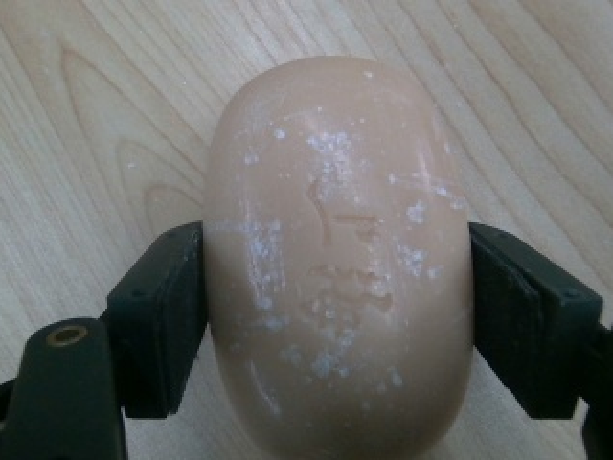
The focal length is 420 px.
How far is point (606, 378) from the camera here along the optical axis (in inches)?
2.46

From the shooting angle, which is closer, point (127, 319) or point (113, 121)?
point (127, 319)

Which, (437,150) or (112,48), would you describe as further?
(112,48)

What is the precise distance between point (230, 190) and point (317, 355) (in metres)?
0.032

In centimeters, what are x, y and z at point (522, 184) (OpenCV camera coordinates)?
(5.6, -1.2, 10.9)

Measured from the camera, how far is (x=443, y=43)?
113 mm

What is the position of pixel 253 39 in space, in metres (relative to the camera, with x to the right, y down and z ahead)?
(-0.014, -0.052, 0.114)

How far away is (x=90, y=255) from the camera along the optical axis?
10.9cm

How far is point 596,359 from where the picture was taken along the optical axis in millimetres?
65

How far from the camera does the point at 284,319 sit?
0.069m

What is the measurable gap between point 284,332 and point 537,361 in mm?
41

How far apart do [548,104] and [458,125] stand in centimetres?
2.5

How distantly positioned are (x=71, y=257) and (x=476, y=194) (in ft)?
0.353

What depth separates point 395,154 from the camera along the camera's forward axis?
72 millimetres

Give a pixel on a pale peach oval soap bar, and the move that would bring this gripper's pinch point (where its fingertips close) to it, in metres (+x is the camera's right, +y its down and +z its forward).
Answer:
[340,259], offset (-0.002, -0.002, -0.043)

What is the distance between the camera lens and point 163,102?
0.368ft

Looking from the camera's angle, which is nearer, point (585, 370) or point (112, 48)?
point (585, 370)

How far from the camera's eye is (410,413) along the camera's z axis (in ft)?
0.230
